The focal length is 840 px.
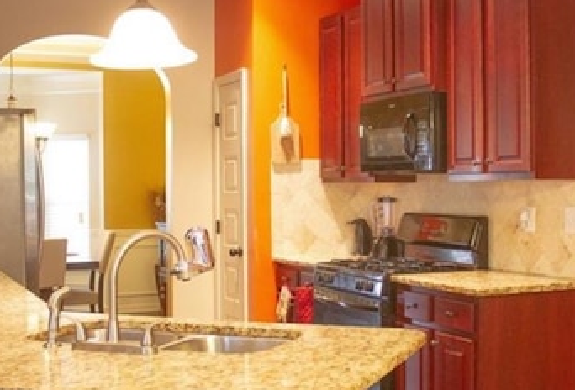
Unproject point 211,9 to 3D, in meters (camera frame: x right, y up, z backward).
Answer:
(-0.55, 1.34, -6.15)

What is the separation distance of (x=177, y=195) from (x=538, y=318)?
119 inches

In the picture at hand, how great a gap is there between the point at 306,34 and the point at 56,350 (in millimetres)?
3570

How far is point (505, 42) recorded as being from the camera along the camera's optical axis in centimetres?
386

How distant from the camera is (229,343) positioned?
9.06 ft

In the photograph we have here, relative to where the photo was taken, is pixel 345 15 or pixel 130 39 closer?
pixel 130 39

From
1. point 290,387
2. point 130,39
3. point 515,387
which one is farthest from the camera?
point 515,387

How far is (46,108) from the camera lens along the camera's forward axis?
9.95m

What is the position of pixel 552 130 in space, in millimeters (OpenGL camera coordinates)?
(1211, 297, -3751)

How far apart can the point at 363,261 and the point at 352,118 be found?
964 mm

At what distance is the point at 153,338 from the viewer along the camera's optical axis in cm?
282

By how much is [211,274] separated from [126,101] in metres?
4.26

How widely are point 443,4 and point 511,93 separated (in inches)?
28.5

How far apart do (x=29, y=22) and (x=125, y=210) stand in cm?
421

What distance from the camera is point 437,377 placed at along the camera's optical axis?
12.6ft

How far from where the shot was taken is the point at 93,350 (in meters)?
2.54

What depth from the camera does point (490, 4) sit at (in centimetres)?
395

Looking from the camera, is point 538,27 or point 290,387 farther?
point 538,27

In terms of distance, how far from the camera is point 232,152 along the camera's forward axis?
5793mm

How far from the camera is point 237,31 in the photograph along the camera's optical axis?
5709mm

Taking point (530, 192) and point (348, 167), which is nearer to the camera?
point (530, 192)

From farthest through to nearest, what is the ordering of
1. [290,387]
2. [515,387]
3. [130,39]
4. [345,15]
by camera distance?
[345,15]
[515,387]
[130,39]
[290,387]

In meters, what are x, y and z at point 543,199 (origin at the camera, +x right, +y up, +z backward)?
(1.27, -0.02, -4.07)
